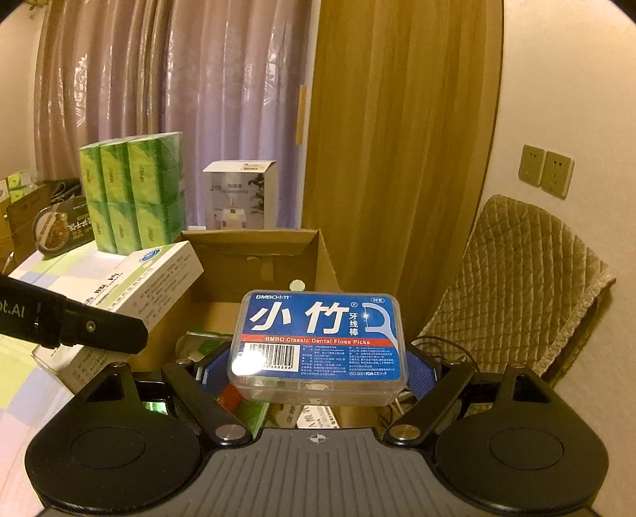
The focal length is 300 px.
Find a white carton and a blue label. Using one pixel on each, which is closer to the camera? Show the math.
White carton: pixel (243, 189), depth ≈ 56.2 cm
Blue label: pixel (292, 334), depth ≈ 12.6 cm
Comparison: 12.6 < 56.2
Closer: blue label
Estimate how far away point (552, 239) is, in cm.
43.5
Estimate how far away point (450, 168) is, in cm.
70.9
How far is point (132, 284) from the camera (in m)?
0.150
